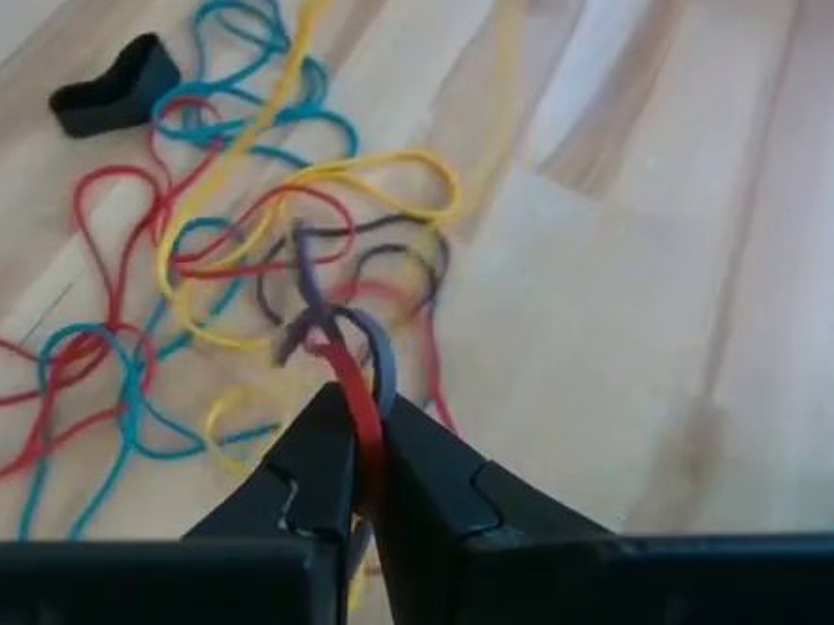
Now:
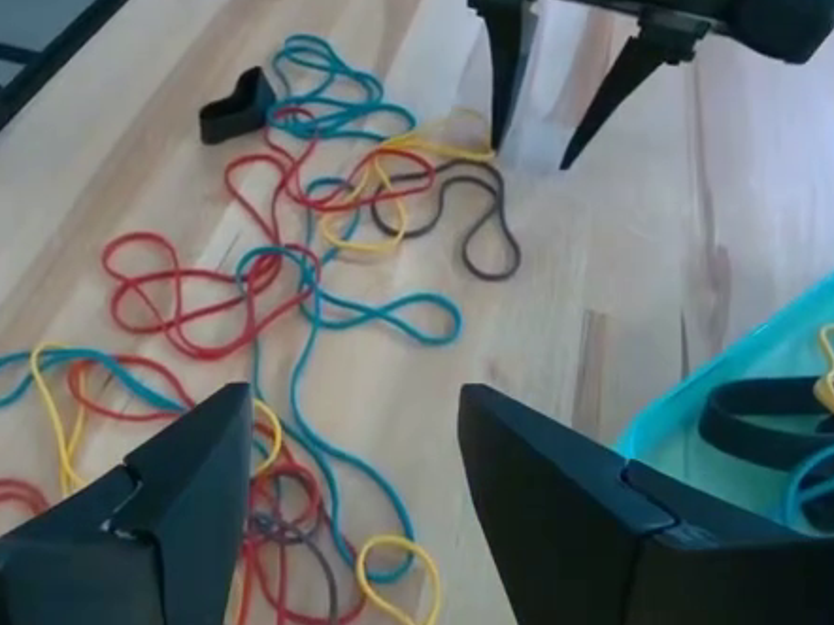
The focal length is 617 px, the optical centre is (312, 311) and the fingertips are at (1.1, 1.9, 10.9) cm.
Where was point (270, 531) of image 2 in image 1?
out of view
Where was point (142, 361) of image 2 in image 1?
out of view
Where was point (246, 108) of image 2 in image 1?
[118, 99]
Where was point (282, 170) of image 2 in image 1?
[154, 196]
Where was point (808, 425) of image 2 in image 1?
out of view
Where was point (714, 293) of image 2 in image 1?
[689, 483]
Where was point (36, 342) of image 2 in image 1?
out of view
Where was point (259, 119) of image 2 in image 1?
[140, 114]
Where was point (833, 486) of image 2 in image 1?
out of view
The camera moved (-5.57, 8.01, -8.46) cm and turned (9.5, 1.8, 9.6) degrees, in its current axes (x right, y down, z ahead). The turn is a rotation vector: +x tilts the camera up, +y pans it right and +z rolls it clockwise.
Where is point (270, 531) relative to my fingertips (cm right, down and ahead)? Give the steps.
Same point in image 1: out of view, so can't triangulate
Depth ≈ 21.9 cm
Right of the camera = (x - centre x) * depth / focal length = (270 - 312) * 21.9 / 617 = -1.5 cm
Down from the camera = (y - centre y) * depth / focal length = (531 - 311) * 21.9 / 617 = 7.8 cm
Offset = (right, down, depth) - fingertips = (-1.5, 7.8, 21.9) - (1.1, 1.9, 10.9) = (-2.6, 5.9, 11.0) cm
If I closed now, would that point be between the fingertips? no
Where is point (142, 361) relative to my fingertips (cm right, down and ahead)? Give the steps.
Same point in image 1: out of view, so can't triangulate
Depth ≈ 25.6 cm
Right of the camera = (x - centre x) * depth / focal length = (142 - 312) * 25.6 / 617 = -7.1 cm
Down from the camera = (y - centre y) * depth / focal length = (361 - 311) * 25.6 / 617 = 2.1 cm
Offset = (right, down, depth) - fingertips = (-7.1, 2.1, 25.6) - (1.1, 1.9, 10.9) = (-8.2, 0.2, 14.7) cm
If I closed now, would that point be between the fingertips? no
